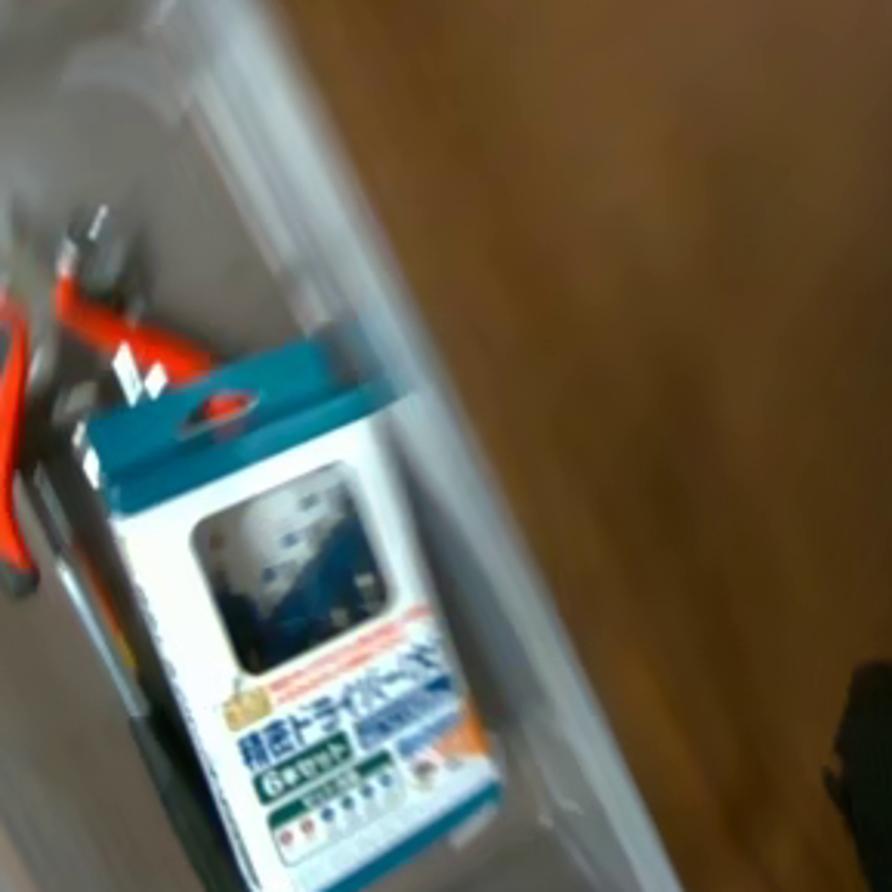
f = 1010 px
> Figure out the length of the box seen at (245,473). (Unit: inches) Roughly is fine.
about 6 inches
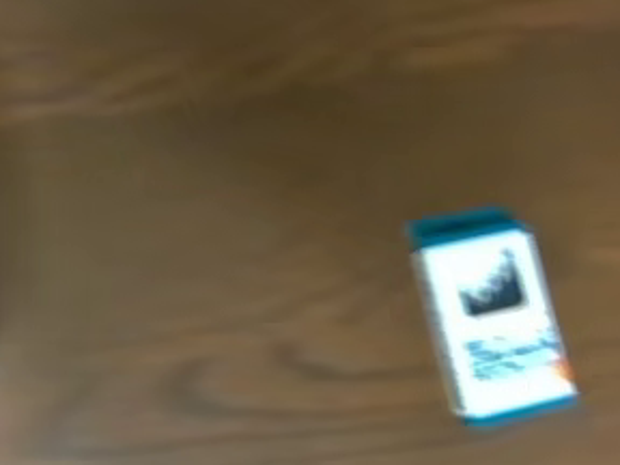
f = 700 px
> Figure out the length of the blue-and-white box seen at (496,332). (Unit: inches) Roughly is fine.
about 6 inches
